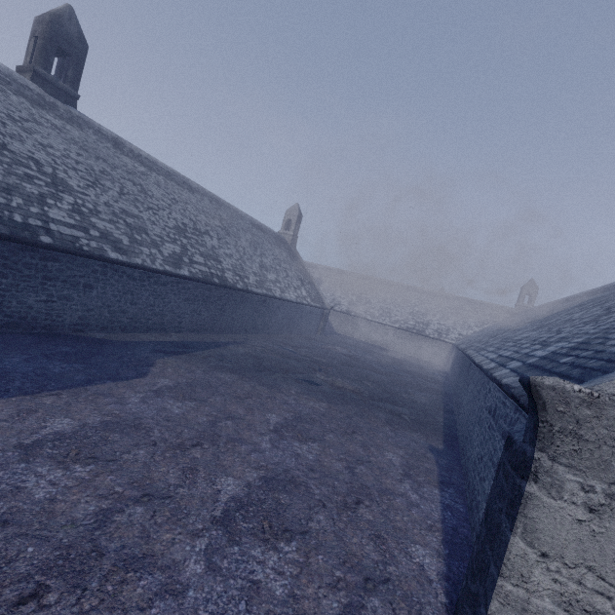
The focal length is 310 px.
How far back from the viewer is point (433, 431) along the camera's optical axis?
11311 mm

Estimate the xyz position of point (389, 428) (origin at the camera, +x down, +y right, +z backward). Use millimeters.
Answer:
(4010, 2716, -10341)

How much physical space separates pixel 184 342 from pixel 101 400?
7.18 m

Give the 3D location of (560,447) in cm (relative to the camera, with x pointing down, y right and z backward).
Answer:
(129, 233, -287)

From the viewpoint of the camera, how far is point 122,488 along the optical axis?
4.59 metres

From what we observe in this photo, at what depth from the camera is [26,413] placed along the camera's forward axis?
574cm

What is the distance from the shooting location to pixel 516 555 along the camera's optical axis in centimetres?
296

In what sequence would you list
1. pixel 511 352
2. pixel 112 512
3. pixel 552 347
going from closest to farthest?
1. pixel 112 512
2. pixel 552 347
3. pixel 511 352

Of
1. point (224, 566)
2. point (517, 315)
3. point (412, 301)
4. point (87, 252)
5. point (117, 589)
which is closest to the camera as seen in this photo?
point (117, 589)

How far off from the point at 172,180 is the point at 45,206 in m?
10.4

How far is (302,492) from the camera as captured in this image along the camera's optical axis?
5681mm

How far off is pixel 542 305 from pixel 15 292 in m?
38.3

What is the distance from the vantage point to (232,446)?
6559 millimetres

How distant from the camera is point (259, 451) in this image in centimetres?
666

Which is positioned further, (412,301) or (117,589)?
(412,301)

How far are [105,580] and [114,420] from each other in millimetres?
3560

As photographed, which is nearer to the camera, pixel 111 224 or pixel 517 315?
pixel 111 224

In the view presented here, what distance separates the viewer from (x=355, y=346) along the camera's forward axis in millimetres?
31297

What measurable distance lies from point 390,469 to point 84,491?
616 cm

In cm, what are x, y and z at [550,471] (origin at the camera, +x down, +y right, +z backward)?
(152, 225, -289)

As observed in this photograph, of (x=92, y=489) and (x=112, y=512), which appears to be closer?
(x=112, y=512)

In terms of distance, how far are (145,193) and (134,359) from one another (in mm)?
10068

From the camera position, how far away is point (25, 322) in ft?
32.1
